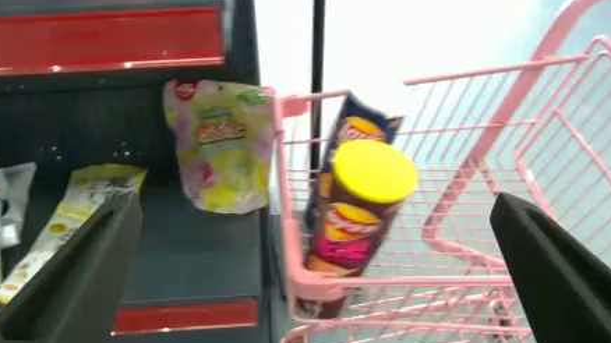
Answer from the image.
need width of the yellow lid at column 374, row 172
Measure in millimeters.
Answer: 69 millimeters.
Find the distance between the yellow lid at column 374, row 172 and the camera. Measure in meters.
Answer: 0.368 meters.
